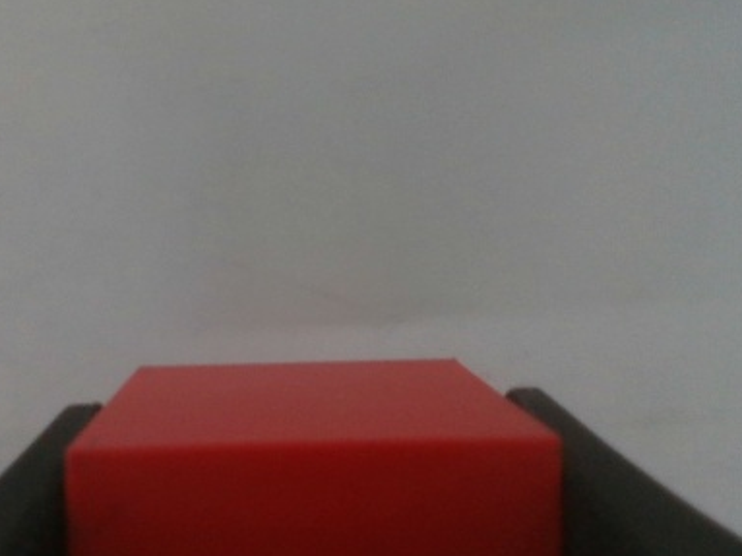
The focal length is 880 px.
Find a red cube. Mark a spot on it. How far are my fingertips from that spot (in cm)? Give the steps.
Where the fingertips would meet: at (313, 473), depth ≈ 11.9 cm
Red cube: at (299, 477), depth ≈ 10.3 cm
Ahead = object depth - fingertip depth = 10.3 - 11.9 = -1.6 cm
Right of the fingertips ≈ -0.2 cm
Down from the fingertips ≈ -0.4 cm
Distance = sqrt(ahead^2 + right^2 + down^2) = sqrt((-1.6)^2 + (-0.2)^2 + (-0.4)^2) = 1.7 cm
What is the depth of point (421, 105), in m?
0.20
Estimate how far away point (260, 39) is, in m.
0.19
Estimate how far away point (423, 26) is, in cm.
20.0
